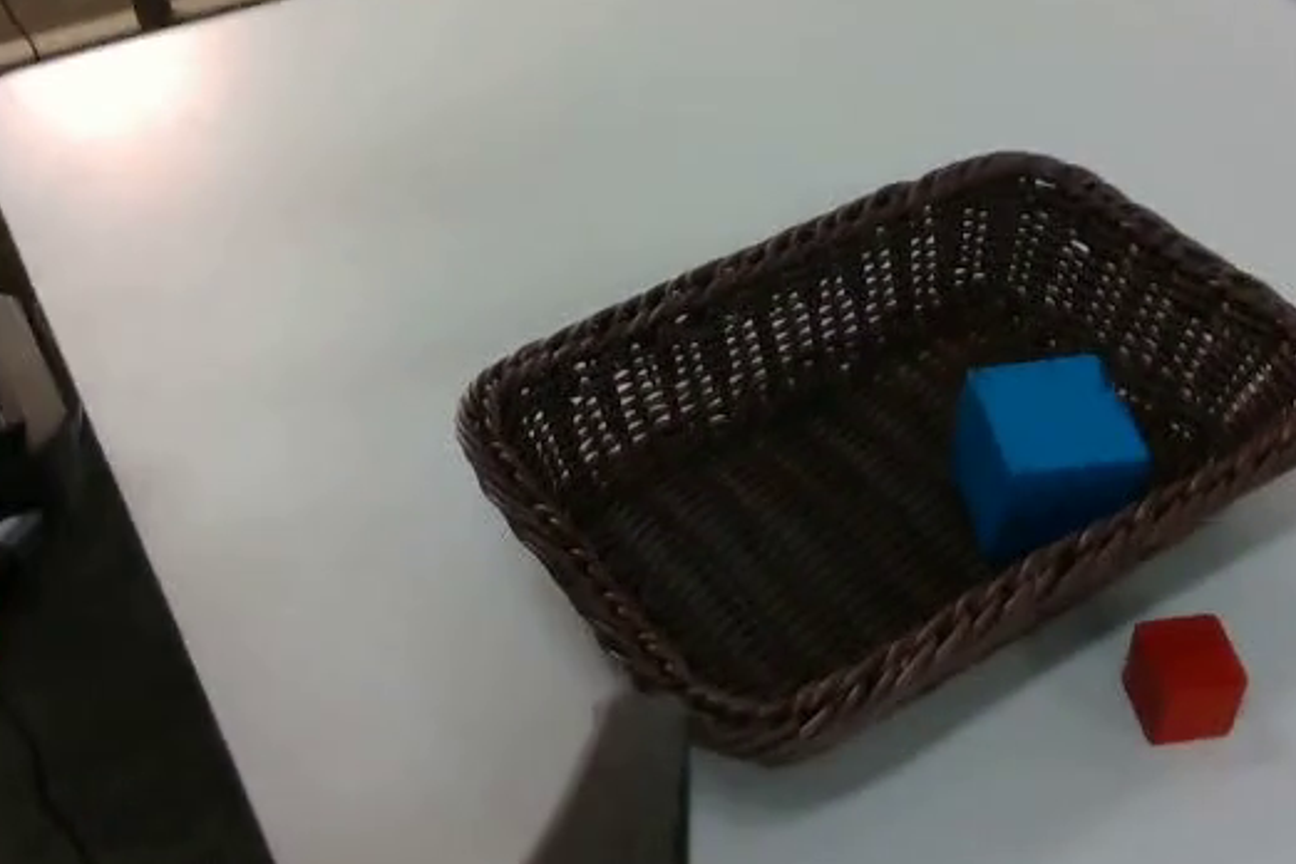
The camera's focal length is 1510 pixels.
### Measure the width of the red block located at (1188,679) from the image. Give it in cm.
3.7 cm

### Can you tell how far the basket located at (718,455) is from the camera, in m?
0.595 m

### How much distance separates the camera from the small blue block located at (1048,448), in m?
0.518 m

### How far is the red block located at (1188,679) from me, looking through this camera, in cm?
48.9 cm

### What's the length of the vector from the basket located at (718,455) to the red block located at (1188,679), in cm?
19.1 cm

